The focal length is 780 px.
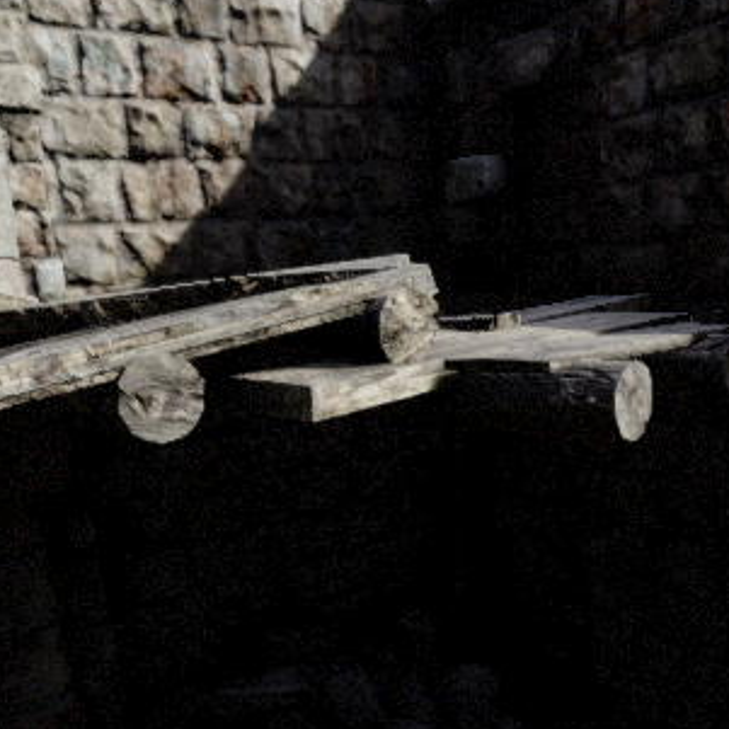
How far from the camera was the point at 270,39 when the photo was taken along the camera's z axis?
24.3ft

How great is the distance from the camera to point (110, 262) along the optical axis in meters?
6.77

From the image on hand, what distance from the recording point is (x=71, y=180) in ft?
21.7

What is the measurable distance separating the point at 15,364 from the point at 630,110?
537 cm

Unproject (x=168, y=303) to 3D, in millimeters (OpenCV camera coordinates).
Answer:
(-989, -269, 4162)

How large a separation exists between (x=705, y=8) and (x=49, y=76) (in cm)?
486

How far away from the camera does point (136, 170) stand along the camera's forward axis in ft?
22.6

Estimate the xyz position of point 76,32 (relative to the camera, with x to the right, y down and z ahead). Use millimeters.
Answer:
(-2181, -2464, 6651)

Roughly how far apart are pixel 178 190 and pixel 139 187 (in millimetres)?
322

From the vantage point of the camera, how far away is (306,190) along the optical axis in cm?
762

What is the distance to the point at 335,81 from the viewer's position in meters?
7.73

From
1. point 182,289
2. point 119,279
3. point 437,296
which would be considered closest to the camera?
point 182,289

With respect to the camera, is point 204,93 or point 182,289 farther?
point 204,93

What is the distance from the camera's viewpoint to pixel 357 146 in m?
7.86

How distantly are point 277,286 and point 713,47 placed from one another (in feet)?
12.4

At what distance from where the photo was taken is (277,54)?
7456mm

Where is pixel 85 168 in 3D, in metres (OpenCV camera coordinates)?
(-2.18, -1.48, 6.68)

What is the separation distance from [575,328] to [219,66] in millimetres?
4452

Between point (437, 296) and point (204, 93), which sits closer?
point (204, 93)

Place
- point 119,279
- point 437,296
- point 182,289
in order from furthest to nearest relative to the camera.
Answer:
point 437,296 > point 119,279 > point 182,289

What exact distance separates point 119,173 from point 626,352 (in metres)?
4.94

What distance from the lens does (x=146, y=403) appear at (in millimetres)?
2622
